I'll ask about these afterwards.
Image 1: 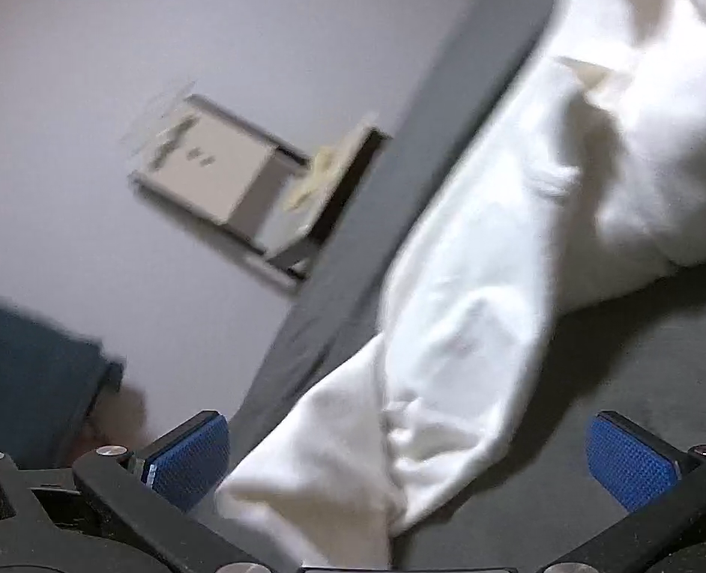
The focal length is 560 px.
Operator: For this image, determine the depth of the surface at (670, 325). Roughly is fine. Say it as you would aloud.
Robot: Seventeen centimetres
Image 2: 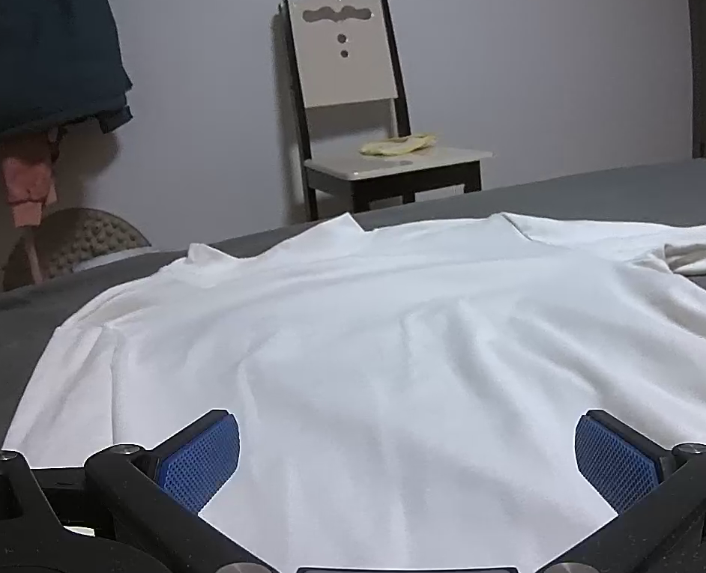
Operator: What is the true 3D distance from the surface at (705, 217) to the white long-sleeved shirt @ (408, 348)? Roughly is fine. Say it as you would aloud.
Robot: Forty-three centimetres
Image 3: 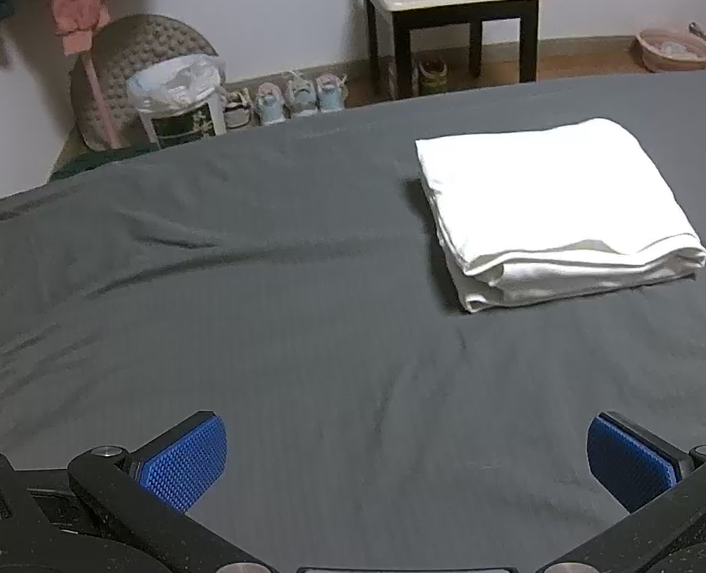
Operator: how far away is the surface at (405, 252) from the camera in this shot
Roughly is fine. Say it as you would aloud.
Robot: Forty-eight centimetres
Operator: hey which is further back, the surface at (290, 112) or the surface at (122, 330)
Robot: The surface at (290, 112)
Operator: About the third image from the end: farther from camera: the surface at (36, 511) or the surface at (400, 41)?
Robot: The surface at (400, 41)
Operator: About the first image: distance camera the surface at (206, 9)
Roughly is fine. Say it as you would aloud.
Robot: One hundred eighty-two centimetres
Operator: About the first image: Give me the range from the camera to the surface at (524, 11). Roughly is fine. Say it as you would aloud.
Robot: Fifty-six centimetres
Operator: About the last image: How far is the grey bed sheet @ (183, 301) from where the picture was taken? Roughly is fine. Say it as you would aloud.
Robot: Forty-seven centimetres
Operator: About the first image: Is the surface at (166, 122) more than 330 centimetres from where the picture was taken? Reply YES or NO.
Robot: NO
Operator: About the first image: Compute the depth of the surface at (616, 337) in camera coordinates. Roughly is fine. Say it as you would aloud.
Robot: Nineteen centimetres
